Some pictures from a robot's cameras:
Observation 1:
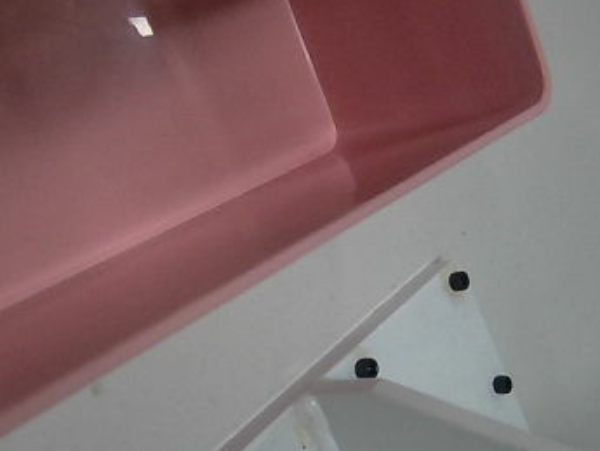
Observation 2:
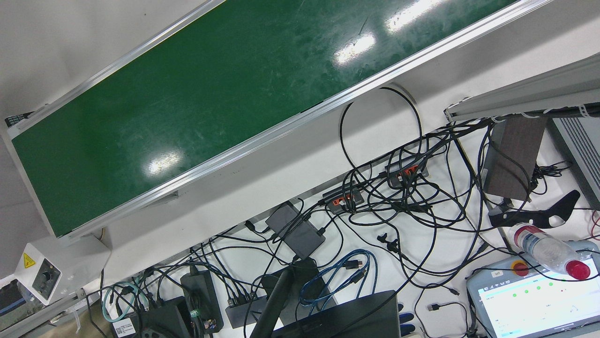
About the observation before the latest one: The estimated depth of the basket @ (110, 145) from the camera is 289 mm.
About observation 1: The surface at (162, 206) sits 301 mm from the camera.
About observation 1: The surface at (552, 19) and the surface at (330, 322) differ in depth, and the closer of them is the surface at (330, 322).
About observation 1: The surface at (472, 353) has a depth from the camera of 411 mm.
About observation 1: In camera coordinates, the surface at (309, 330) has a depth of 342 mm.
